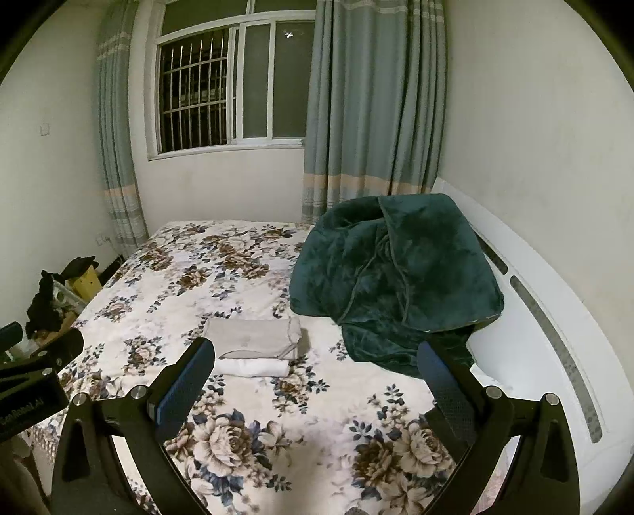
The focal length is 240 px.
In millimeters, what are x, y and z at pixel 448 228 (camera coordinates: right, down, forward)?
(545, -155, 882)

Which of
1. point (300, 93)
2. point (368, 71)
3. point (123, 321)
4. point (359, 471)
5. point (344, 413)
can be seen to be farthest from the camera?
point (300, 93)

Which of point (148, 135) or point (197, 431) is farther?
point (148, 135)

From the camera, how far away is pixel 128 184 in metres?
1.586

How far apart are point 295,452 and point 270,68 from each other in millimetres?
2088

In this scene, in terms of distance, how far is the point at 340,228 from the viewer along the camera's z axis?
1135mm

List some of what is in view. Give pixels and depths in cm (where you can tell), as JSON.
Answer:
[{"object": "beige garment", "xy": [254, 337], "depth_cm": 75.5}, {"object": "white headboard", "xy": [555, 317]}, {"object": "white garment", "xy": [254, 367], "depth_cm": 70.7}]

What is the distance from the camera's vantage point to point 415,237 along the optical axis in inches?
36.72

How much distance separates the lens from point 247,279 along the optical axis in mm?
1110

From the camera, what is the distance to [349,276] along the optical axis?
0.992m

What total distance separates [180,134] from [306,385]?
2.178 m

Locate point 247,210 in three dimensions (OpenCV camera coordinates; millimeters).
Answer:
(-526, -440, 1814)

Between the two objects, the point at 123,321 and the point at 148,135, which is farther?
the point at 148,135

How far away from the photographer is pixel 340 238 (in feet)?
3.582

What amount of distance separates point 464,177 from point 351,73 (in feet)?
3.054

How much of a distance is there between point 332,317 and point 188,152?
1.698 m

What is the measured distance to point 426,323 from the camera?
802 millimetres

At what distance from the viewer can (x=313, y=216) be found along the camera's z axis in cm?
168.4
